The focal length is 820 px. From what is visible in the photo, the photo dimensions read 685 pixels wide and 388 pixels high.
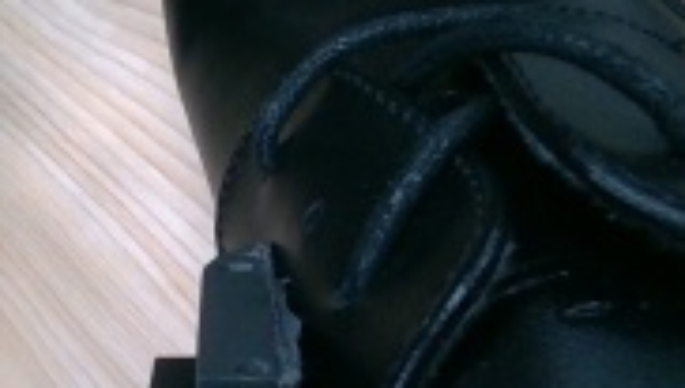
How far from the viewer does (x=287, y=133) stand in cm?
12.9

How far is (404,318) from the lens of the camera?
85 mm

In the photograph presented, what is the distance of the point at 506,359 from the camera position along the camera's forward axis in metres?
0.080

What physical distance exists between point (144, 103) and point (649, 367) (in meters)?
0.207

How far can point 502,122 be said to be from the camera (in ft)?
0.313

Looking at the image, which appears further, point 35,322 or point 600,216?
point 35,322

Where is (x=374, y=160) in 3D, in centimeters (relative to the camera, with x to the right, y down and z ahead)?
(0.3, -0.4, 9.9)

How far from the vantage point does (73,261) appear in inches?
9.45

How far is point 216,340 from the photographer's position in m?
0.083

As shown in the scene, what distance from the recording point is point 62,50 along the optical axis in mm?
283

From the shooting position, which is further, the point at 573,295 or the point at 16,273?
the point at 16,273

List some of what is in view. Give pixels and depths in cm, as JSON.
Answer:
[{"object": "shoe", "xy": [513, 62], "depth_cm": 10.1}]

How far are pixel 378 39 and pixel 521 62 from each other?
0.026 m

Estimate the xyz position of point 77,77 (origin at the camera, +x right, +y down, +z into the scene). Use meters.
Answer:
(-0.090, -0.039, 0.275)

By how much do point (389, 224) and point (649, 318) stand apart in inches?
1.10

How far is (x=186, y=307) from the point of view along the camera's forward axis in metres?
0.220

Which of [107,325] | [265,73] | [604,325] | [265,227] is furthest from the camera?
[107,325]

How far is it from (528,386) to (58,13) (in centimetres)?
26.0
